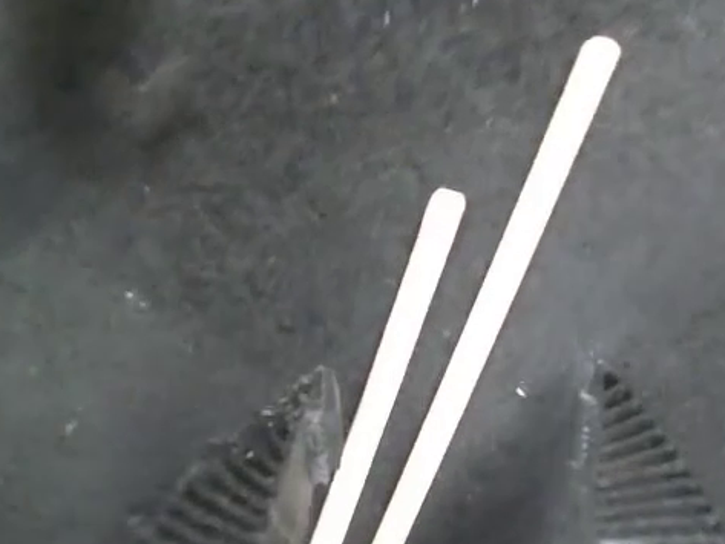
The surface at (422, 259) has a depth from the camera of 5 in.
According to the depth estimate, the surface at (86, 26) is 5 in from the camera.
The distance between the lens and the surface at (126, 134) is 5 in.
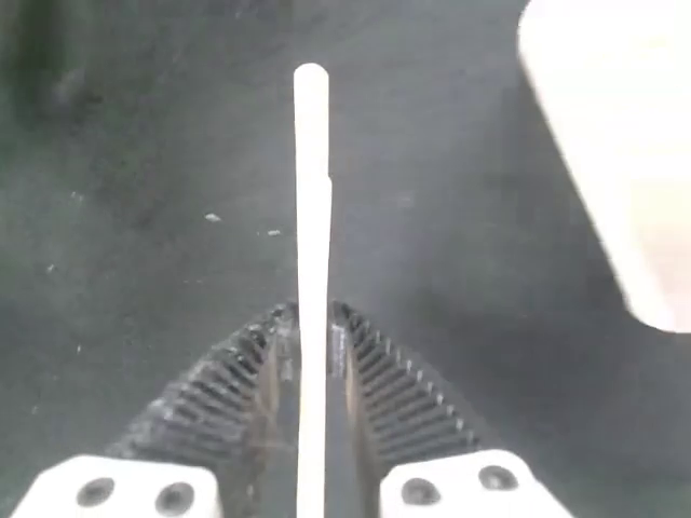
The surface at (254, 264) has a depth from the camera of 7 in.
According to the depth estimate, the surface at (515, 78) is 7 in from the camera.
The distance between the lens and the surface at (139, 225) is 7 in.
